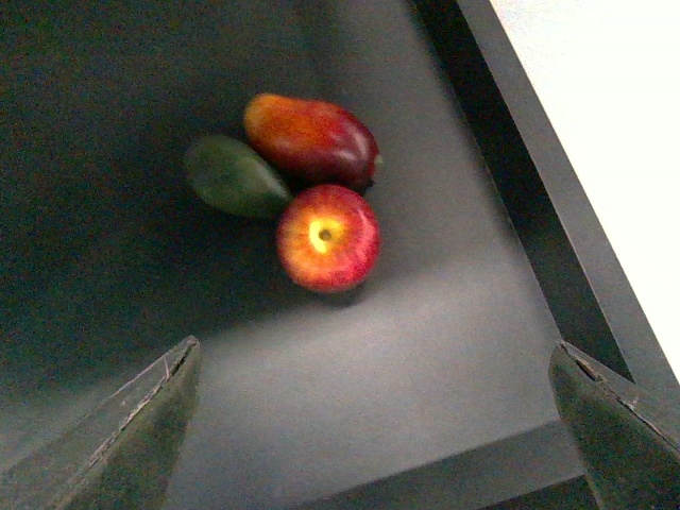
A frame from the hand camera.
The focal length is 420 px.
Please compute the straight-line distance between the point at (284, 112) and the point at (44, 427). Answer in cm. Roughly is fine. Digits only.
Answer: 31
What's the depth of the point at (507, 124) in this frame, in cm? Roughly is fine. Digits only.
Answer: 31
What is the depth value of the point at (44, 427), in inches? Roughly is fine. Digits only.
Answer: 13
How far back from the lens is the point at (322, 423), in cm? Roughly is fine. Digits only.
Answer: 33
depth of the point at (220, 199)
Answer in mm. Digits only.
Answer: 327
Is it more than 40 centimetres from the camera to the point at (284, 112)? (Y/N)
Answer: N
